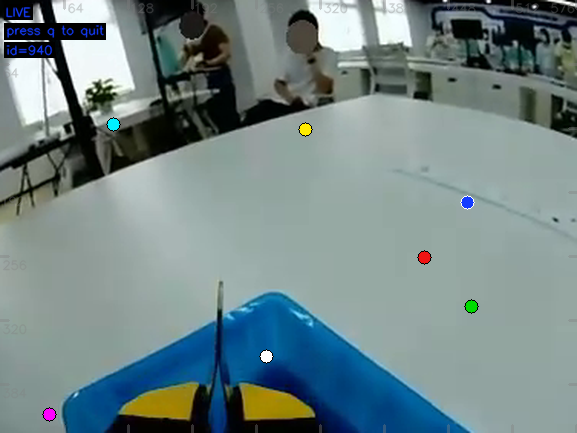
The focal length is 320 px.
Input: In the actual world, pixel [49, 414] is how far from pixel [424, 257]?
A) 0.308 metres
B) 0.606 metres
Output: A
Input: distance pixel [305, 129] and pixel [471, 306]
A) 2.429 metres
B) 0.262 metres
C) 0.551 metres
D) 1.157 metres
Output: C
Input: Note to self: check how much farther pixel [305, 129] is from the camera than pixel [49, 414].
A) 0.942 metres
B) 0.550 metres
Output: B
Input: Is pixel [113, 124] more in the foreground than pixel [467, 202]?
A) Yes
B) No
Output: B
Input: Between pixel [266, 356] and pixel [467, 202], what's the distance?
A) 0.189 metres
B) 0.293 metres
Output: B
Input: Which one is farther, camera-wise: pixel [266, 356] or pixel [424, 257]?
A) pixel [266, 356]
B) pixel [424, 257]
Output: B
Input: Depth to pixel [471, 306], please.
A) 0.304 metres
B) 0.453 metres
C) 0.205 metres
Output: C
